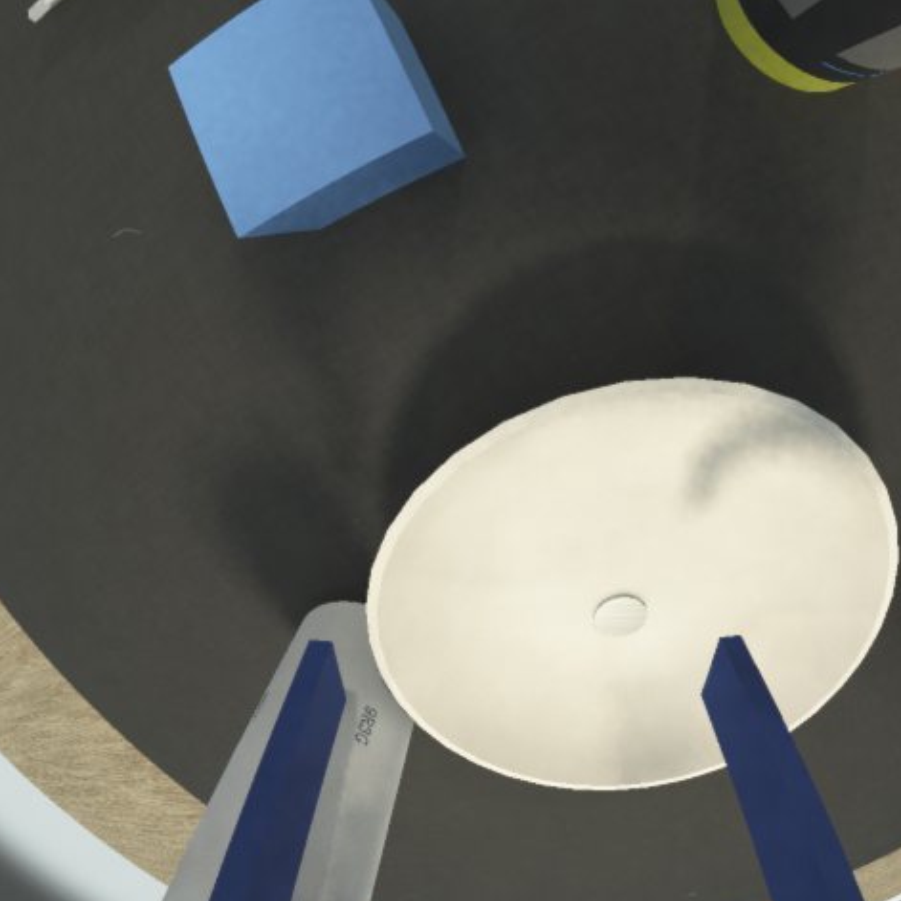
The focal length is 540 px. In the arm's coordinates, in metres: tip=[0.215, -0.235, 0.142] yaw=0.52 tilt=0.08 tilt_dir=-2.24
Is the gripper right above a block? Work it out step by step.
Block: at (312, 104)
Going straight down, the gripper lands at: (533, 546)
Gap right in the picture ≈ -0.045 m
Gap up in the picture ≈ 0.126 m
Picture right, in the arm's axes = (cos(yaw), sin(yaw)) = (cos(0.52), sin(0.52)) = (0.868, 0.497)
Picture up, in the arm's axes = (-sin(yaw), cos(yaw)) = (-0.497, 0.868)
Move = gap right × picture right + gap up × picture up = -0.045 × (0.868, 0.497) + 0.126 × (-0.497, 0.868) = (-0.102, 0.087) m
New position = tip + move = (0.215, -0.235) + (-0.102, 0.087) = (0.113, -0.148) m
Length of the move = √((-0.102)² + 0.087²) = 0.134 m
Lined up (within 0.02 m)? 0.134 ≥ 0.02, so no
